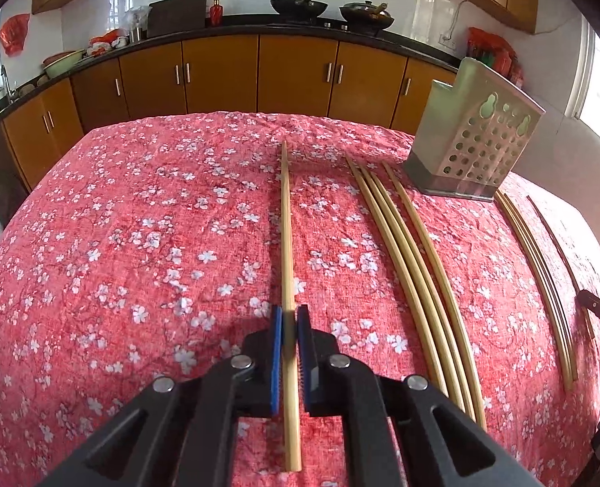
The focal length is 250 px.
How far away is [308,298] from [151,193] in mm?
157

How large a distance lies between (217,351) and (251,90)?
4.317 ft

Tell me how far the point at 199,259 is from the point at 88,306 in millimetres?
83

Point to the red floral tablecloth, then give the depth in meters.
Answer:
[125,251], 0.143 meters

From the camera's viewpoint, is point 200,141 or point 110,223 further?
point 200,141

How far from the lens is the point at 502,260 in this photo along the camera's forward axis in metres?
0.182

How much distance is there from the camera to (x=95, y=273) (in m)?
0.128

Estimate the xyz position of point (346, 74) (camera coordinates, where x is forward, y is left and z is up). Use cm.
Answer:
(106.6, -24.5, 86.7)

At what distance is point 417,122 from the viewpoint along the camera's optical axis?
1.275 m

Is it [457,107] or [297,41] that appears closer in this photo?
[457,107]

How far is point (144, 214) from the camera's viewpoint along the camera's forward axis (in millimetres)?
167

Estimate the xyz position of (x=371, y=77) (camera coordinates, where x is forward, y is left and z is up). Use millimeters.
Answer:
(1072, -382, 873)

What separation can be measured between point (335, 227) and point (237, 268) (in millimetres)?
75

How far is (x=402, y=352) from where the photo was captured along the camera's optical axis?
0.123m

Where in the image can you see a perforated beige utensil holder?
[477, 136]

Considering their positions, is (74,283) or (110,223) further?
(110,223)

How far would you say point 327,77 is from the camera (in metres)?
1.079

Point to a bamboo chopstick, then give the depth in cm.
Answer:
(287, 230), 16.7 cm

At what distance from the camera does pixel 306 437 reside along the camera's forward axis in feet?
0.295

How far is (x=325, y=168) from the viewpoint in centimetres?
23.1
